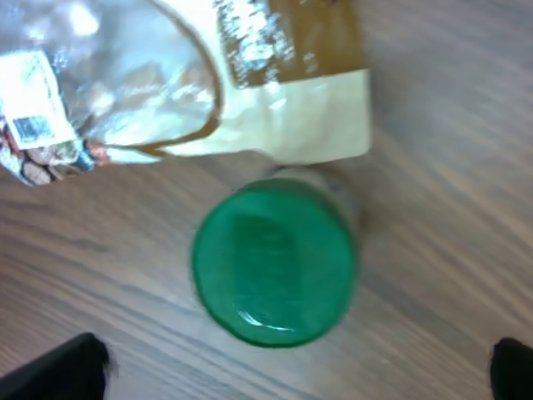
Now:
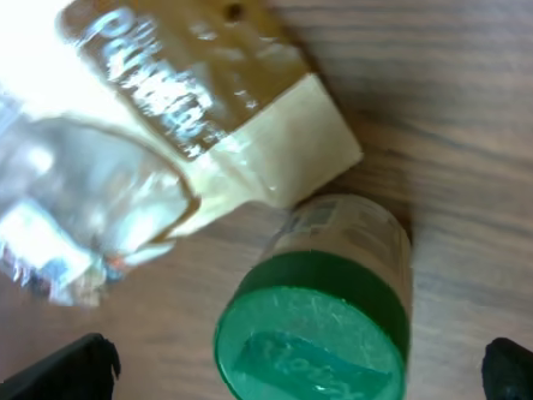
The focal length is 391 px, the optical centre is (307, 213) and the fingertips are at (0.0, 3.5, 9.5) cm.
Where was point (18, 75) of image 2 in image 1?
out of view
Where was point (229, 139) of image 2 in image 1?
[281, 87]
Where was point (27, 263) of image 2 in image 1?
out of view
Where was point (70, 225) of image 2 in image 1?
[73, 94]
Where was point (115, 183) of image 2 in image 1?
[144, 77]
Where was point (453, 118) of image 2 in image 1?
[441, 153]
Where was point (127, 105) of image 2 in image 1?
[215, 15]
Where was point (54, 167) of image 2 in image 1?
[94, 34]
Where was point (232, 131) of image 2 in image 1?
[285, 82]
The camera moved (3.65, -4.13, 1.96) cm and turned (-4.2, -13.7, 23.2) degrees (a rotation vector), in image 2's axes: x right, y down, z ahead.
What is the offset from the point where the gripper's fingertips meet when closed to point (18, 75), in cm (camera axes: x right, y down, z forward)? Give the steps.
In image 1: out of view, so can't triangulate
Depth ≈ 14.8 cm
Right of the camera ≈ -11.1 cm
Down from the camera ≈ -5.3 cm
Offset = (right, down, depth) - fingertips = (-11.1, -5.3, 14.8) - (0.0, 3.5, 9.5) = (-11.1, -8.8, 5.3) cm
Between the fingers? no
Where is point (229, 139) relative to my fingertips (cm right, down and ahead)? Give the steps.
In image 1: (281, 87)
Lens distortion: small
Corrected for the turn = (281, 87) rotated by (4.2, 13.7, -23.2) degrees = (318, 58)
Parallax in x = 318 - 229 = 89 px
Pixels from centre = 318 - 307 = 11 px
Depth = (focal length × move right - pixels from centre × move ahead) / parallax = (391 × 3.65 - 11 × 1.96) / 89 = (1427.15 - 21.56) / 89 = 1405.59 / 89 = 15.8 cm
Right of the camera = (x - centre x) × depth / focal length = (229 - 307) × 15.8 / 391 = -3.2 cm
Down from the camera = (y - centre y) × depth / focal length = (139 - 213) × 15.8 / 391 = -3.0 cm
Offset = (right, down, depth) - fingertips = (-3.2, -3.0, 15.8) - (0.0, 3.5, 9.5) = (-3.2, -6.5, 6.3) cm
Between the fingers? no
